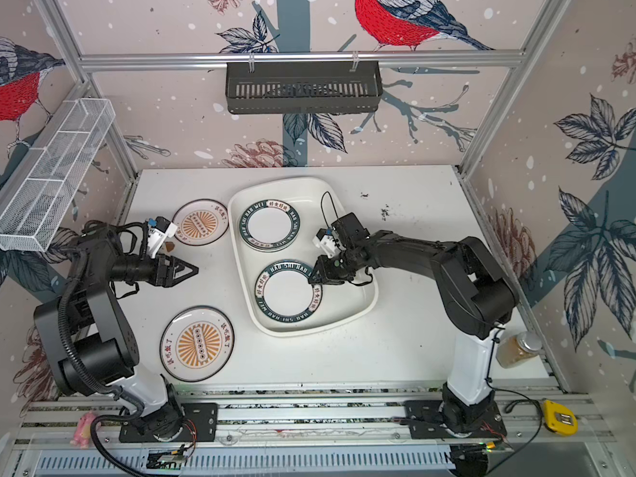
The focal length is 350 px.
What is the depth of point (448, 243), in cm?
58.6
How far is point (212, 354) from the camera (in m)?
0.840
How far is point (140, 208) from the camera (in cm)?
111.3
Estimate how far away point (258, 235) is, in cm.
103.6
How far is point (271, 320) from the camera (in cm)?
88.2
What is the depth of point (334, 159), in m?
1.251
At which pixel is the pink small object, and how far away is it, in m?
(82, 436), 0.712 m
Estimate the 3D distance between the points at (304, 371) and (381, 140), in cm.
76.6
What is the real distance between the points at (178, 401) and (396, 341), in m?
0.521
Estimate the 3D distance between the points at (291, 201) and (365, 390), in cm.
54.4
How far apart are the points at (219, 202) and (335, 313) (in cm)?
50.4
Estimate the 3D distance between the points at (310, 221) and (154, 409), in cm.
62.9
